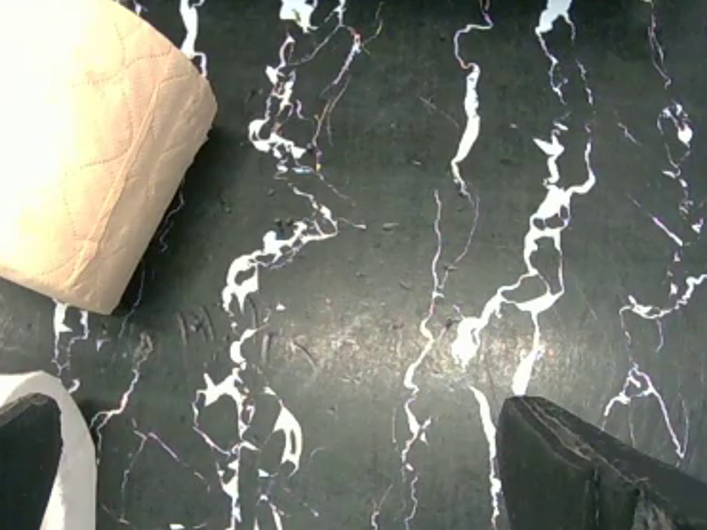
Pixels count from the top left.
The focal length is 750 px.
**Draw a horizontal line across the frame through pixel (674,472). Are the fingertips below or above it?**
Above.

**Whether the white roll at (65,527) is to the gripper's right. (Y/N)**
N.

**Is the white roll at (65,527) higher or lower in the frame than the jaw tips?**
Lower.

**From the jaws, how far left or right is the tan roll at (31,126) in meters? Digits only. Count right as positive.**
-0.09

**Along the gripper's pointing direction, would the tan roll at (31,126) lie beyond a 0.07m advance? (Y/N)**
Y.

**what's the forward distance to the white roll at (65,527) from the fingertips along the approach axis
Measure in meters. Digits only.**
0.06

